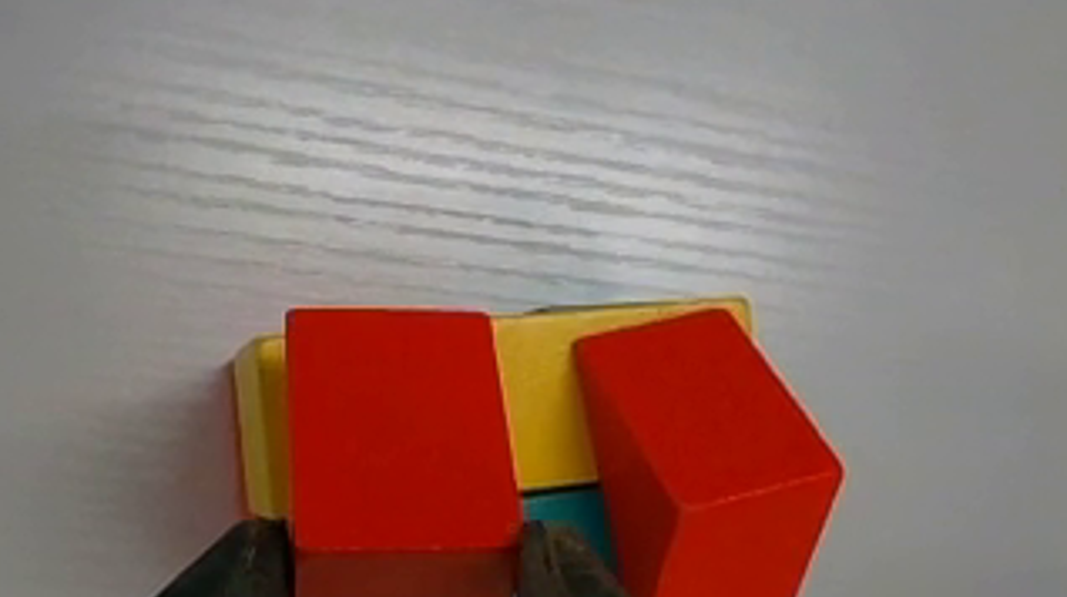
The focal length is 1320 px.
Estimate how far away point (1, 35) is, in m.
0.21
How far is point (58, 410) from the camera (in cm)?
21.4
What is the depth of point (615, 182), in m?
0.24
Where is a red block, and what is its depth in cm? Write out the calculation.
Pixel: (723, 477)
Endpoints: (608, 498), (831, 450)
Apparent span = √((831 − 608)² + (498 − 450)²) = 228 px
Real span ≈ 3.1 cm
Distance from the camera = focal length × real span / apparent span = 1320 × 3.1 / 228 = 17.9 cm
